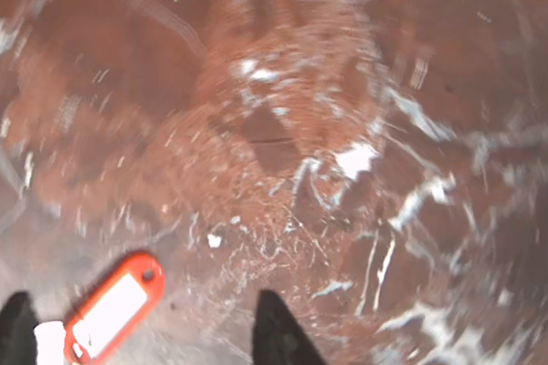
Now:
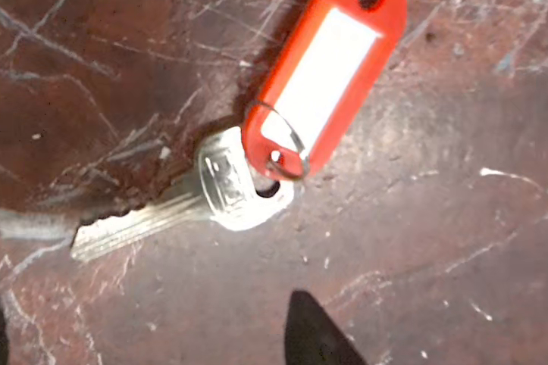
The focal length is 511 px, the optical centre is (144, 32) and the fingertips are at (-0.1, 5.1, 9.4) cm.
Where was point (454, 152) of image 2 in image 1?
out of view
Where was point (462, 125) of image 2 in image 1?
[178, 362]
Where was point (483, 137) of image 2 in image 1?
out of view
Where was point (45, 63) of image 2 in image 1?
out of view
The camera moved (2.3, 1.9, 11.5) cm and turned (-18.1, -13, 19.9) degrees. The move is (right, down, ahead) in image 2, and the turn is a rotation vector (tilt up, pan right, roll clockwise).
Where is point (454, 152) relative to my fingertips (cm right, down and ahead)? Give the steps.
Same point in image 1: out of view, so can't triangulate
Estimated depth ≈ 12.2 cm
Right of the camera ≈ 7.4 cm
Down from the camera ≈ 2.7 cm
Offset = (right, down, depth) - fingertips = (7.4, 2.7, 12.2) - (-0.1, 5.1, 9.4) = (7.5, -2.4, 2.8) cm
Between the fingers? no
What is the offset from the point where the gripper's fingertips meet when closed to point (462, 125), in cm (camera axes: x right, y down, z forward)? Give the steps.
Same point in image 1: (178, 362)
Lens distortion: small, but non-square pixels can throw off triangulation
Estimated depth ≈ 12.0 cm
Right of the camera ≈ 7.5 cm
Down from the camera ≈ 2.0 cm
Offset = (right, down, depth) - fingertips = (7.5, 2.0, 12.0) - (-0.1, 5.1, 9.4) = (7.6, -3.1, 2.6) cm
Between the fingers? no
